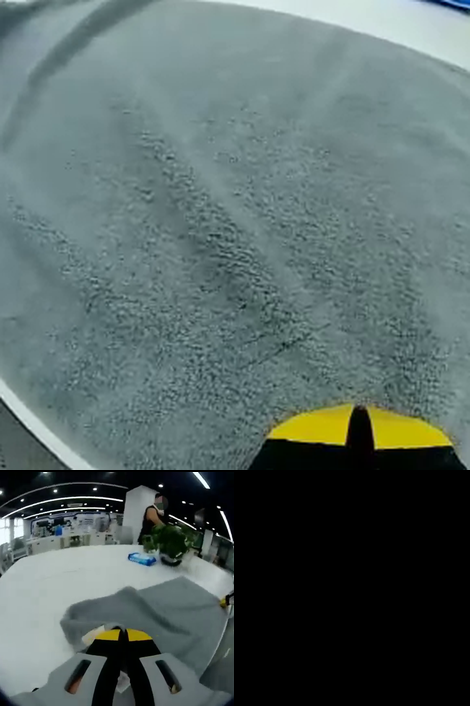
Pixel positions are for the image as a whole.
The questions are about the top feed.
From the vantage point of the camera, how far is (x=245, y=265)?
0.458 feet

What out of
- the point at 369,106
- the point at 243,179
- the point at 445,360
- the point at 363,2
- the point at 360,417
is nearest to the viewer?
the point at 360,417

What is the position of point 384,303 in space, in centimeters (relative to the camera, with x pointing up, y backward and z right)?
(-2.8, -12.7, 6.0)

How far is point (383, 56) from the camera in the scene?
0.23 meters

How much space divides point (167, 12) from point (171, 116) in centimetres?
17.7

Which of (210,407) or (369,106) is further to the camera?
(369,106)

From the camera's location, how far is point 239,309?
5.19 inches

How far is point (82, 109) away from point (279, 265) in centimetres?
17.3

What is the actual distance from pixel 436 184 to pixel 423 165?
0.01 metres

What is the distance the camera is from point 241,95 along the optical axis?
20.2 centimetres

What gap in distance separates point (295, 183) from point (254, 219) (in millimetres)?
29

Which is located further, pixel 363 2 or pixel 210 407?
pixel 363 2

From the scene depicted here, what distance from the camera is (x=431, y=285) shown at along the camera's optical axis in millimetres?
129

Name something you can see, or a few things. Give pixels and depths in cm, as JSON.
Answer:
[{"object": "grey towel", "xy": [241, 205], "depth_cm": 15.6}]

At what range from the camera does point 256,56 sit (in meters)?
0.23

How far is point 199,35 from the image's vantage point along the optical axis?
9.77 inches

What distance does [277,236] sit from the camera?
147 millimetres

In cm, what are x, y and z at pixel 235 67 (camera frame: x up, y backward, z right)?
(11.4, -21.8, -0.7)
